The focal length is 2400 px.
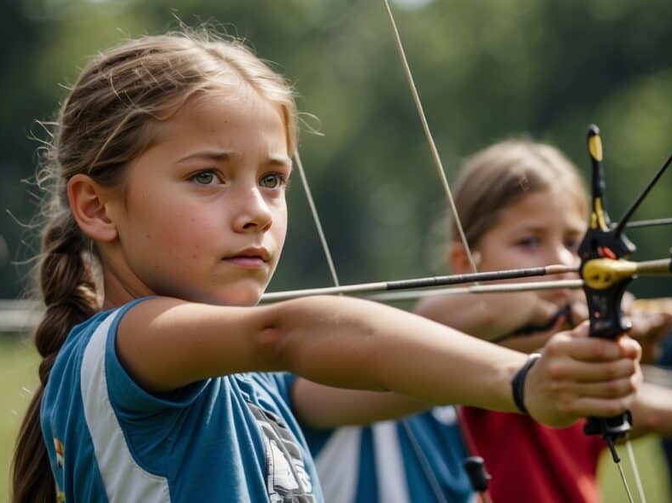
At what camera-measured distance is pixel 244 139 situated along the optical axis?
4.35 metres

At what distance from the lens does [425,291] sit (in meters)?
4.90

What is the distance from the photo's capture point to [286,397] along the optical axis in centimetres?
578

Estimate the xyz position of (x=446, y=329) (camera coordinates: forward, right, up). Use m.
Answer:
(3.63, 0.17, -0.12)

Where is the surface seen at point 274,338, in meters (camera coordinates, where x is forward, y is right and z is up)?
(3.73, -0.10, -0.14)

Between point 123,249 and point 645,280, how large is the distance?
55.2m

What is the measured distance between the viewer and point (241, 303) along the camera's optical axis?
4306mm

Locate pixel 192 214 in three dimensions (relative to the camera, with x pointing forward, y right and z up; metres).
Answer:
(4.23, -0.25, 0.07)

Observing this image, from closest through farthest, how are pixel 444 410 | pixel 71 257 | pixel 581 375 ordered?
pixel 581 375 < pixel 71 257 < pixel 444 410

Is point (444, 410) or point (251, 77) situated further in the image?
point (444, 410)

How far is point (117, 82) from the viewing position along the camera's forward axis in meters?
4.63

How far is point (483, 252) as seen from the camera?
6839mm

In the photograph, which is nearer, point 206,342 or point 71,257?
point 206,342

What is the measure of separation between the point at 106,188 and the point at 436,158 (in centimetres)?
63

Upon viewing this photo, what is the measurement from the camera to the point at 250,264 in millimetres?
4291

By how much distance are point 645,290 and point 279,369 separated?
56.9 metres

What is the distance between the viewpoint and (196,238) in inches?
166

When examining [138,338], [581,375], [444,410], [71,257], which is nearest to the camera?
[581,375]

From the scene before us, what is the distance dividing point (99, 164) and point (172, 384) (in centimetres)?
70

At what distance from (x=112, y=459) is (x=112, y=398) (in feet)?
0.48

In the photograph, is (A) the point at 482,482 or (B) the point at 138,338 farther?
(A) the point at 482,482

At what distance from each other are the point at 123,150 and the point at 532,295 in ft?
5.79

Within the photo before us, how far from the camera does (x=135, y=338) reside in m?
3.97
